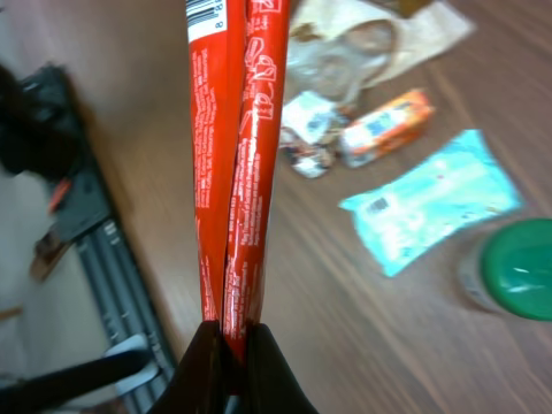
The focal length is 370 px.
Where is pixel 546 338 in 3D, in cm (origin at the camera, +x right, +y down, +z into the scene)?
(21.2, 10.4, 31.4)

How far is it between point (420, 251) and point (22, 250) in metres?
1.725

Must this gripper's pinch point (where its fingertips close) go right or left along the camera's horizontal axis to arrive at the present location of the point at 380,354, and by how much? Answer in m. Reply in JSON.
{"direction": "right", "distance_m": 0.100}

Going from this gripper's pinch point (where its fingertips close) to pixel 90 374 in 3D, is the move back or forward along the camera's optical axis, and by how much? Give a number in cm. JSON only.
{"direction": "forward", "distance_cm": 19.9}

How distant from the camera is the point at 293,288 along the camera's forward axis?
1.200 feet

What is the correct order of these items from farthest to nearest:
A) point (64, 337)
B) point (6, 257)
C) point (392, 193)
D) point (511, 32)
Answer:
1. point (6, 257)
2. point (64, 337)
3. point (511, 32)
4. point (392, 193)

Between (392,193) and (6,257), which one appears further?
(6,257)

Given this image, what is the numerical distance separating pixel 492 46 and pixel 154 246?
15.62 inches

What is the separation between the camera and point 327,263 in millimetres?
364

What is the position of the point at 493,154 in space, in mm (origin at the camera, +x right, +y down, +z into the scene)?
(193, -47, 350)

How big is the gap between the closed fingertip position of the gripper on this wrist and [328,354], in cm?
27.6

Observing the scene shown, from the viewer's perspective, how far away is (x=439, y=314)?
0.333 meters

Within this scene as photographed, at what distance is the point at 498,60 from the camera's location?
1.207 feet

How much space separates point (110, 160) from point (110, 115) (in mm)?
63

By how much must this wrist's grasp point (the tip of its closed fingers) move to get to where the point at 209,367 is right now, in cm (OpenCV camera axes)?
(-0.3, -0.4, -2.5)

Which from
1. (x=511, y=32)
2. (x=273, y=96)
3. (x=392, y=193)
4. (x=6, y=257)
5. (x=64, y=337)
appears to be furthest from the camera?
(x=6, y=257)

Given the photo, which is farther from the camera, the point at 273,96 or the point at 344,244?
the point at 344,244

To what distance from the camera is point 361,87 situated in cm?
39.2

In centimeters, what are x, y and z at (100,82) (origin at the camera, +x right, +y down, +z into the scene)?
(-23.6, -16.8, 48.0)

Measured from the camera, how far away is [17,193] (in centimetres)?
159.6

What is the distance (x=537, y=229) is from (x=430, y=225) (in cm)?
8.0

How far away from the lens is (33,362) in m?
1.396

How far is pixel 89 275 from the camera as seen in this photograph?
1.312 ft

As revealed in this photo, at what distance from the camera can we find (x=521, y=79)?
36.0cm

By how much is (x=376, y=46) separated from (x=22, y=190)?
5.743 ft

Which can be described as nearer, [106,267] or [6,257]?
[106,267]

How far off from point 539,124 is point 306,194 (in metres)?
0.212
